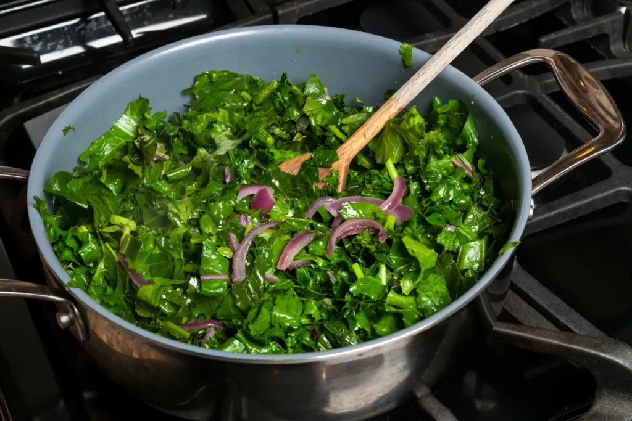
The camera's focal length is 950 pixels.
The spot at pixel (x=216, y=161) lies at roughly 599mm from the camera.
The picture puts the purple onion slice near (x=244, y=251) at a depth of 538mm.
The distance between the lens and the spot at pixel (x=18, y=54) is 659mm.
